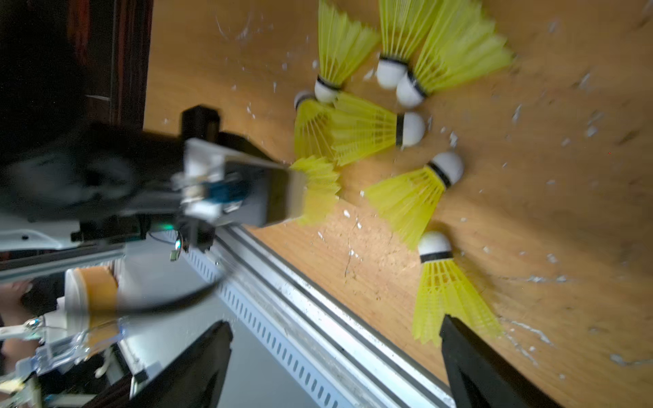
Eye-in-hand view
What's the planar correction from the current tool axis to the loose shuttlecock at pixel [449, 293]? right: 95 mm, down: 52 mm
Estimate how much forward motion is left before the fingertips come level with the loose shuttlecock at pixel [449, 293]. 70 mm
